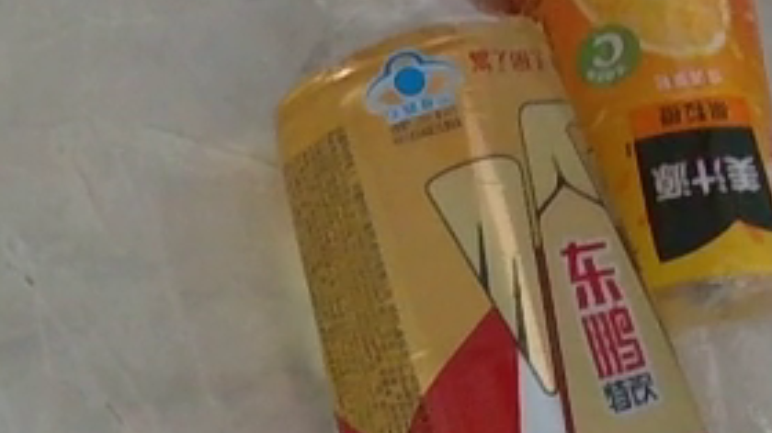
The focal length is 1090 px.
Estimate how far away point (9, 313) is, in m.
0.220
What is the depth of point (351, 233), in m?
0.217
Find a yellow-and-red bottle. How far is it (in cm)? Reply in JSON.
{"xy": [527, 423], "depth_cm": 19.4}
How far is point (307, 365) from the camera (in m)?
0.248
